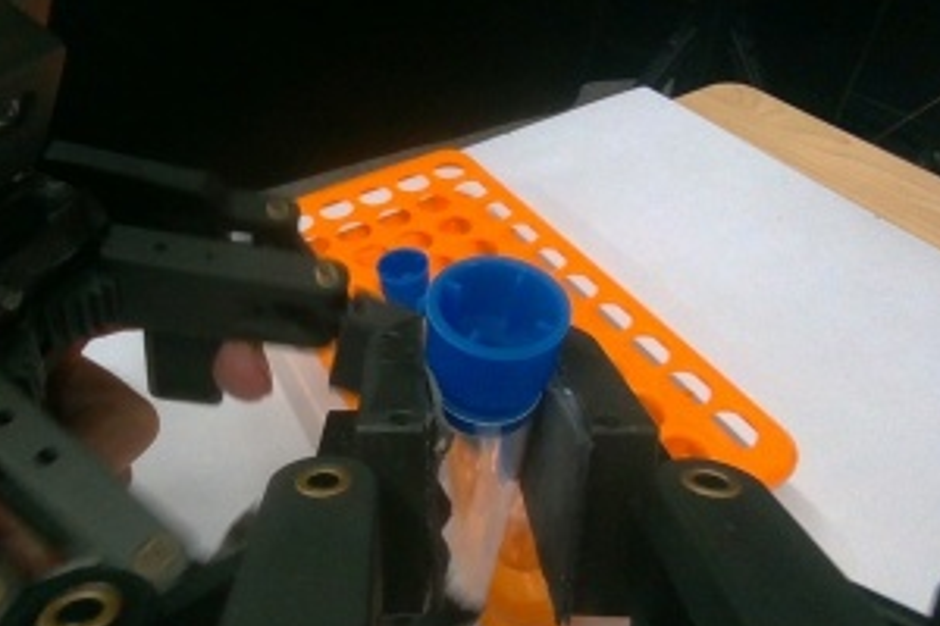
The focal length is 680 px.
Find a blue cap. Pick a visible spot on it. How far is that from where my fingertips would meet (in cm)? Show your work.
Where the fingertips would meet: pixel (463, 380), depth ≈ 11.2 cm
Blue cap: pixel (496, 302), depth ≈ 7.1 cm
Ahead = object depth - fingertip depth = 7.1 - 11.2 = -4.1 cm
Right of the fingertips ≈ 0.0 cm
Down from the fingertips ≈ -1.1 cm
Straight-line distance = √(ahead² + right² + down²) = √((-4.1)² + 0.0² + (-1.1)²) = 4.2 cm
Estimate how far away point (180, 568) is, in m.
0.095
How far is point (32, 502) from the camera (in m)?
0.100
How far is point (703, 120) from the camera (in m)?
0.477
